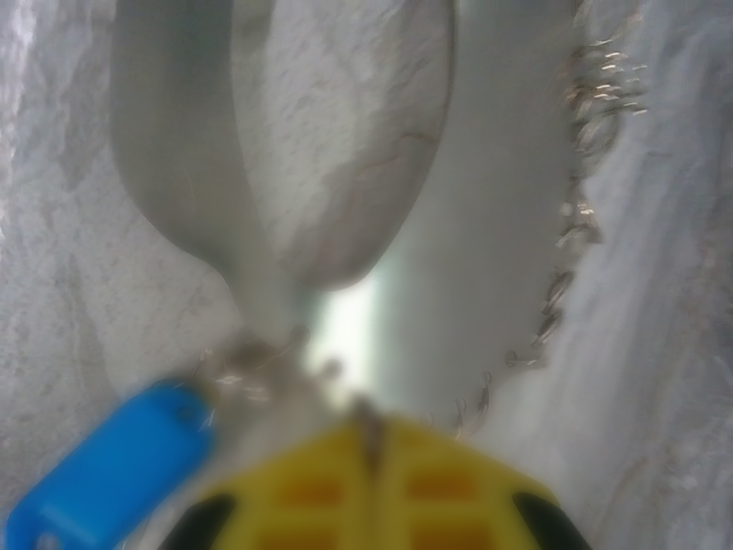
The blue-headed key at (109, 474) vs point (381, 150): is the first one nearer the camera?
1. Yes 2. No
1
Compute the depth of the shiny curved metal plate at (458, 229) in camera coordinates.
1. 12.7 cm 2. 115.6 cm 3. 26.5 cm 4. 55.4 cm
1
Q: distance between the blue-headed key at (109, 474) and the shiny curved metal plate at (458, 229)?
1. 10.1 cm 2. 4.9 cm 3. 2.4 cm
1
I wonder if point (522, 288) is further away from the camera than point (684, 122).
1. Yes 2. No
2
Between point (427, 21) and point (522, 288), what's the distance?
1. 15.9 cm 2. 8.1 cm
2
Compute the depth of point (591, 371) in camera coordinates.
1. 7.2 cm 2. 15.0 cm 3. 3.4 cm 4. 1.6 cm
2
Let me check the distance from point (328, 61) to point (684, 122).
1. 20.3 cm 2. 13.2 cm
2
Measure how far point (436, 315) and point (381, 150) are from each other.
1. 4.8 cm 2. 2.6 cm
1
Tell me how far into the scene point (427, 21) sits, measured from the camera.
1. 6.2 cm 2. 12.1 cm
2
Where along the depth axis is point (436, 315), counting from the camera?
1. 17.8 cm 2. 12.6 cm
2
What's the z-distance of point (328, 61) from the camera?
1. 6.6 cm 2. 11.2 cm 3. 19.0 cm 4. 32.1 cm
2
